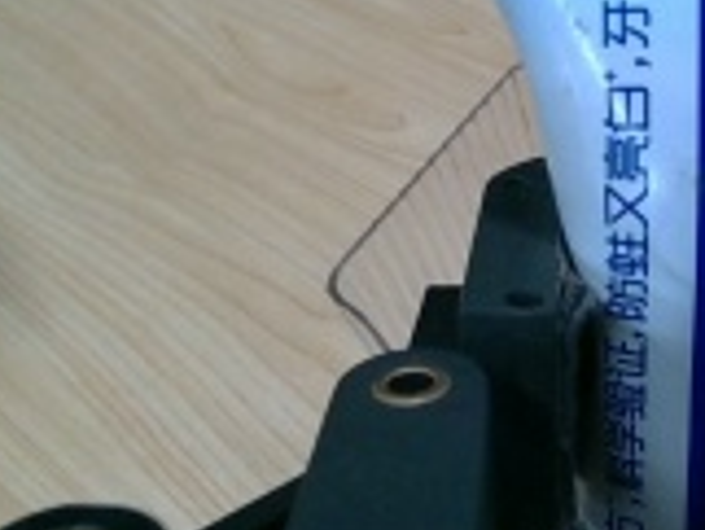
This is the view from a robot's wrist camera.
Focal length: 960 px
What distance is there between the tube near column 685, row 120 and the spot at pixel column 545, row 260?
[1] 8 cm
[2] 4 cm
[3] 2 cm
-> 3
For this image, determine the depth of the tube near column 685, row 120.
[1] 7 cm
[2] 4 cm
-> 1
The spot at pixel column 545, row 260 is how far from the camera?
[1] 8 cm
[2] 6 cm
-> 1
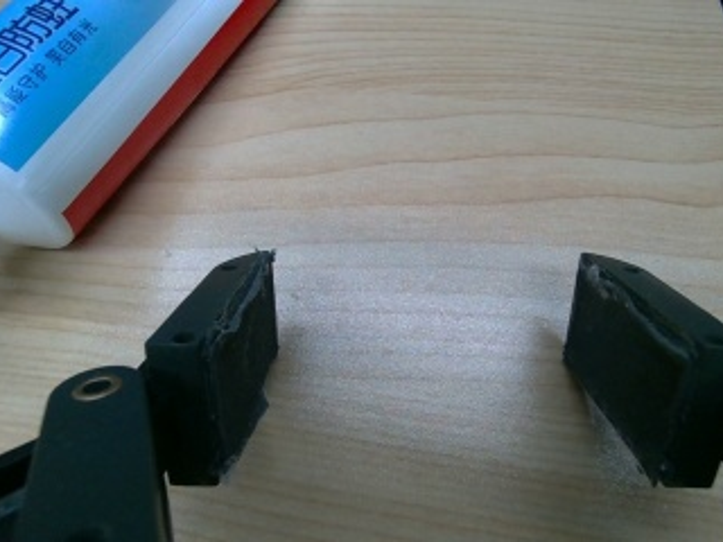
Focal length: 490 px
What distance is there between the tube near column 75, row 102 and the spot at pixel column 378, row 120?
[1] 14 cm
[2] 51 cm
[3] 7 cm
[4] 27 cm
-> 3
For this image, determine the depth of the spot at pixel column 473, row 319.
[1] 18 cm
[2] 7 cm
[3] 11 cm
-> 3
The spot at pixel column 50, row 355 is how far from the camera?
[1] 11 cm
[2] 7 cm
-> 1
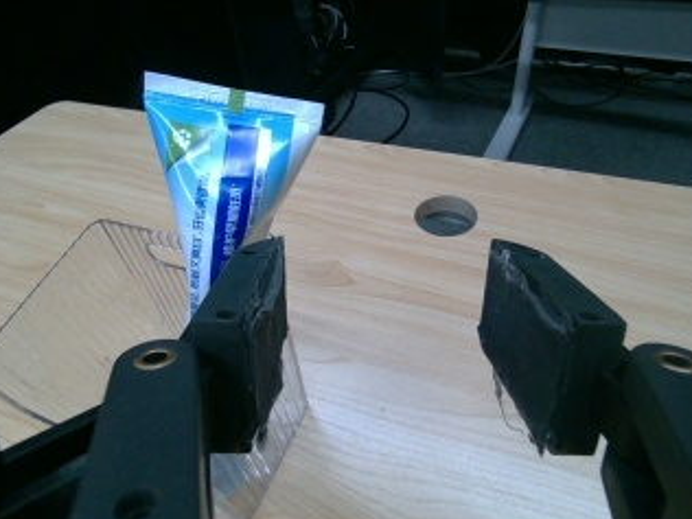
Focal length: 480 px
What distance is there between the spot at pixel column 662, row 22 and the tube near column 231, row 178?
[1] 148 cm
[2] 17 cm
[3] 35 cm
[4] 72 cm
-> 1
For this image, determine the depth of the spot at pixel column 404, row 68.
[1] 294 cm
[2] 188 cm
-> 2
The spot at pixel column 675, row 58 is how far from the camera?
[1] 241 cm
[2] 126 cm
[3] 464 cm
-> 2
